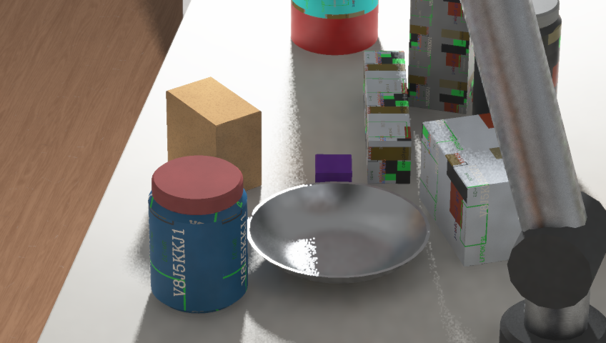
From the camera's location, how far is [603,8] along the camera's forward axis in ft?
7.938

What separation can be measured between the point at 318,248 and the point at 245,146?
12.7 centimetres

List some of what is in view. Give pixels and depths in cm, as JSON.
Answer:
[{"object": "jar", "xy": [198, 234], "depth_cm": 187.9}]

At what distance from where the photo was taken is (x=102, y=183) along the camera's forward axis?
3.709m

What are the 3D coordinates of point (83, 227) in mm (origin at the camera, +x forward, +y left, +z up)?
(3593, 335, -86)

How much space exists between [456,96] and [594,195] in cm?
19.1

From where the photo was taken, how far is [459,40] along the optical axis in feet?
7.164

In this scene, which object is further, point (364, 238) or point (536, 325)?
point (364, 238)

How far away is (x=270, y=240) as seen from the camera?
200.2 cm

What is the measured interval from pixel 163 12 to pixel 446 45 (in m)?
2.090

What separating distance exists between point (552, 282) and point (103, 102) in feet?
7.287

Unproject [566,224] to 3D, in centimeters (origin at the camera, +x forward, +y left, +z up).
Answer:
(178.4, -20.0, -4.0)

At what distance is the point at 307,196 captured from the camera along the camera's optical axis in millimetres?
2047

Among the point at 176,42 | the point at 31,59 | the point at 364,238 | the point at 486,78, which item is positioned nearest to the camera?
the point at 486,78

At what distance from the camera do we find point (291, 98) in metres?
2.247

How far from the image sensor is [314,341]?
6.201 ft

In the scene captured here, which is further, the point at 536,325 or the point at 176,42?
the point at 176,42

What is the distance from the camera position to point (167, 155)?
2.130m
